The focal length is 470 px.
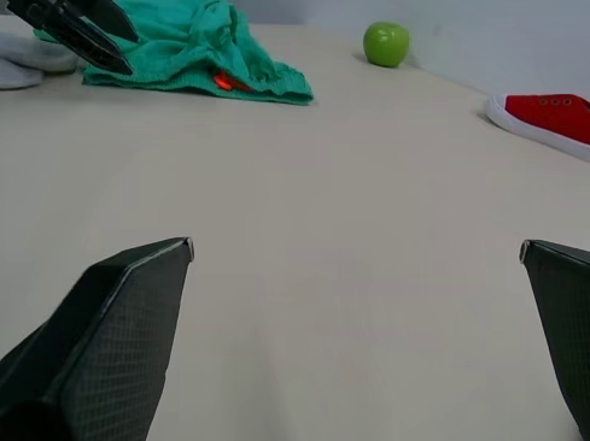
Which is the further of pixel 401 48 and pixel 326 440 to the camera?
pixel 401 48

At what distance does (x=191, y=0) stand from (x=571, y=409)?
2.030ft

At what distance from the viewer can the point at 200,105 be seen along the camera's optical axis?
483 millimetres

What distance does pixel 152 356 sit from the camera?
8.1 cm

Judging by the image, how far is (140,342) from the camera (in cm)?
7.6

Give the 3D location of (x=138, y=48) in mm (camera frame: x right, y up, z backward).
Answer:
(-158, 174, -493)

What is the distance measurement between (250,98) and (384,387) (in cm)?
39.0

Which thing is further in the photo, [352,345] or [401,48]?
[401,48]

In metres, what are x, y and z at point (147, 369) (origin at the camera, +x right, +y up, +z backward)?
(-0.024, -0.024, -0.079)

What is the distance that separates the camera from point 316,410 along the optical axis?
0.595 ft

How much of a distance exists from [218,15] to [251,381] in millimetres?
456

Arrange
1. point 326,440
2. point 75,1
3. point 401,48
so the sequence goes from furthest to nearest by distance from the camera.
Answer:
point 401,48
point 75,1
point 326,440

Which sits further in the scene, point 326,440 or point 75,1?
point 75,1

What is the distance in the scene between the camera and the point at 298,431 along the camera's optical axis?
17.3 centimetres

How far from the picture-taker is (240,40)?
1.760 ft

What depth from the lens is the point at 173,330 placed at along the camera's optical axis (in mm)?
94

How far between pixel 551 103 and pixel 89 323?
2.011 ft

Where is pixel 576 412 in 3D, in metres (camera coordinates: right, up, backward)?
(0.048, -0.033, -0.076)

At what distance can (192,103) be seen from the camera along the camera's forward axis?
486 mm

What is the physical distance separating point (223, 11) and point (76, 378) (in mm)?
546

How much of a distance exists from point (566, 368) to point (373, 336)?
0.141m

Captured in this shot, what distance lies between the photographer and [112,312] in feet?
0.221

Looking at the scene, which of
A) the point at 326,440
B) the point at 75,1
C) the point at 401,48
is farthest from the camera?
the point at 401,48
